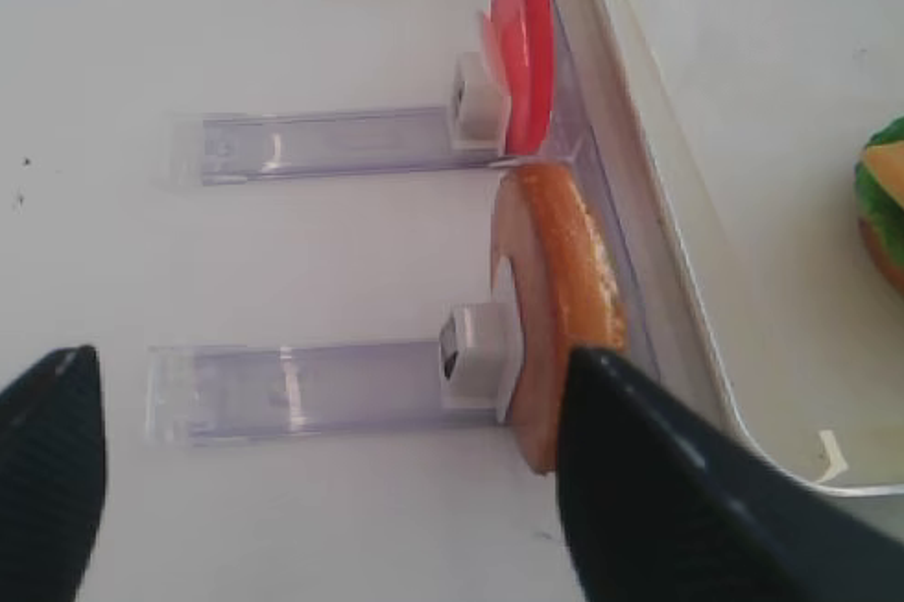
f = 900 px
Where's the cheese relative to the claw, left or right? Right.
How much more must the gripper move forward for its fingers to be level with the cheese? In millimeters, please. 202 millimetres.
